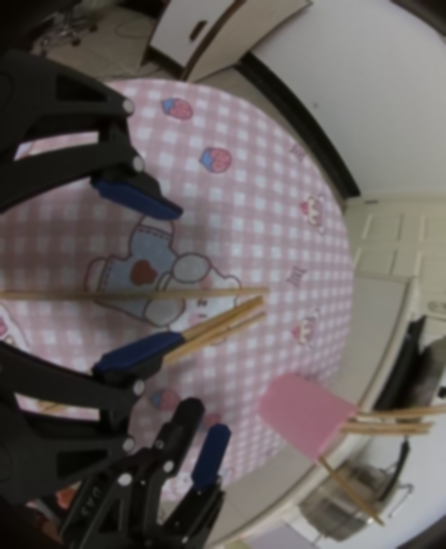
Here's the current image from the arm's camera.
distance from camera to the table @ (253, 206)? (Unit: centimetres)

Around 19.9 cm.

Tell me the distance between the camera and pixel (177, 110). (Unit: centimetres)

14.6 cm, roughly.

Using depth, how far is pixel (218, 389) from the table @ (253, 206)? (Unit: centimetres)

~19.2 cm

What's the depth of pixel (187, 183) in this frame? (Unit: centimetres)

About 16.3 cm.

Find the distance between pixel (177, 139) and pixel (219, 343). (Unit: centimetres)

Roughly 19.1 cm.

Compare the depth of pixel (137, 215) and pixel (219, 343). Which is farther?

Pixel (219, 343), I'd say.

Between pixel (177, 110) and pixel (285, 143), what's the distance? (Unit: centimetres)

Around 13.2 cm, point to point.

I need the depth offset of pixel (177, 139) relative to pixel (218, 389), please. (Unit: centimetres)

Approximately -5.0 cm.

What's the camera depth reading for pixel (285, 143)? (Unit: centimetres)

I'd estimate 21.2 cm.

